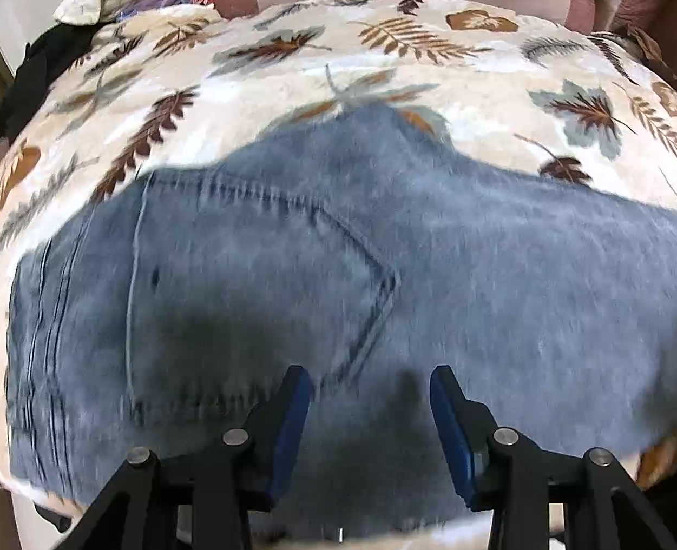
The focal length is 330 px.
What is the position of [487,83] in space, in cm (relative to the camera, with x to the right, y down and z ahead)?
(15.3, -20.8, 28.5)

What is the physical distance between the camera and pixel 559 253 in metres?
0.17

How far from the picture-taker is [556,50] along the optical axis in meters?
0.34

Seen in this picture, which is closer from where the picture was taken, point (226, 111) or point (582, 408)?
point (582, 408)

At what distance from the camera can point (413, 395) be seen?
0.469ft

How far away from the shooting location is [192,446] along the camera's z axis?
0.13 meters

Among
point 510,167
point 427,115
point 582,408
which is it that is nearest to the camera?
point 582,408

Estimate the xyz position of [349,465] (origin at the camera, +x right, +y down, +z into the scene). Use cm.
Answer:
(0.4, 8.5, 13.1)

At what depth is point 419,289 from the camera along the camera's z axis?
0.534 feet

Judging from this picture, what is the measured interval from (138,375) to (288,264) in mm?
99

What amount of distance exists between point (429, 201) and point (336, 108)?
0.15 metres

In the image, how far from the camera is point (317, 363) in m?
0.15

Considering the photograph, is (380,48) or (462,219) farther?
(380,48)

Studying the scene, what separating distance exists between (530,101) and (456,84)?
8.2 cm

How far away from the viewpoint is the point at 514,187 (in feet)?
0.64

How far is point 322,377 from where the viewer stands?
0.15 m

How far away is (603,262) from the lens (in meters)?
0.16

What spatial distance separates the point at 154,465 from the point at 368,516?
0.341 feet

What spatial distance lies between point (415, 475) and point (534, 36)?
616mm

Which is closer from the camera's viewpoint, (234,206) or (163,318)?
(163,318)

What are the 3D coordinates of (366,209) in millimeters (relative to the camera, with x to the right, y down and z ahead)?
(15, -36, 181)

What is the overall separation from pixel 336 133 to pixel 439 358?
0.15m

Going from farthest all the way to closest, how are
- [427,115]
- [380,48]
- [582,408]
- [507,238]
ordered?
[380,48] > [427,115] > [507,238] > [582,408]
